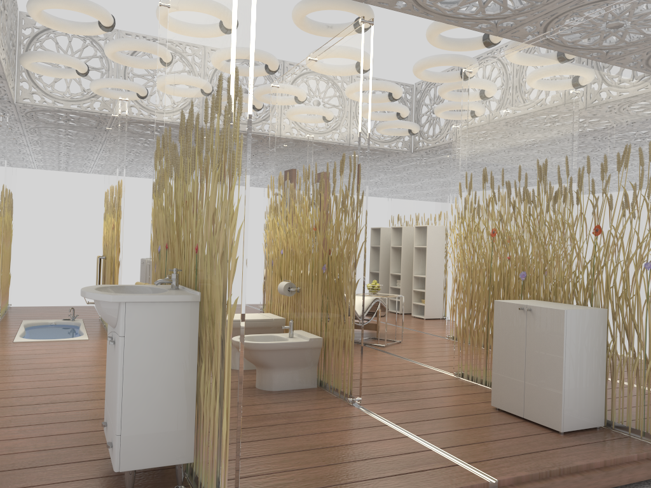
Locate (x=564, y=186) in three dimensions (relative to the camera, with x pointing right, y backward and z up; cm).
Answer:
(160, -376, 38)

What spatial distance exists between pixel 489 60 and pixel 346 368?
105 inches

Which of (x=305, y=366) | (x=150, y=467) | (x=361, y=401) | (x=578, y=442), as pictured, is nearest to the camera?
(x=150, y=467)

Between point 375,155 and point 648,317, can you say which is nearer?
point 648,317

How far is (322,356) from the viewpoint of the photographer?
4.16m

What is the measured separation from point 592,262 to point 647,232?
0.40 metres

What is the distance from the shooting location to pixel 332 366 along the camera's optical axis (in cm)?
400

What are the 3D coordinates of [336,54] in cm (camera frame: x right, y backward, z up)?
(8, -412, 139)

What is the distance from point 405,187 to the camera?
10012mm

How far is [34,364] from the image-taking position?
468 cm

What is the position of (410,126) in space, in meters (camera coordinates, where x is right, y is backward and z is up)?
(1.34, -8.89, 1.85)

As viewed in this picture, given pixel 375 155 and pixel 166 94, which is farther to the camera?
pixel 375 155

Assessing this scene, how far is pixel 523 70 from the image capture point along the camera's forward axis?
13.6 feet

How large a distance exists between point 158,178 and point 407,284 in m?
6.57

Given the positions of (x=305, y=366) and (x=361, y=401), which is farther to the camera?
(x=305, y=366)

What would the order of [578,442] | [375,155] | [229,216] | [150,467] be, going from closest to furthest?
[229,216], [150,467], [578,442], [375,155]

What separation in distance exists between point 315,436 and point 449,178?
21.3 ft

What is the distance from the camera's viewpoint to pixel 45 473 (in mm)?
2494

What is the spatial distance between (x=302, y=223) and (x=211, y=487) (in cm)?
274

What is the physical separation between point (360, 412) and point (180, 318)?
5.61 ft

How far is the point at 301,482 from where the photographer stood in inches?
97.8

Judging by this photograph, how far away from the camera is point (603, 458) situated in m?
2.91

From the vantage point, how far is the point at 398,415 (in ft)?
11.7
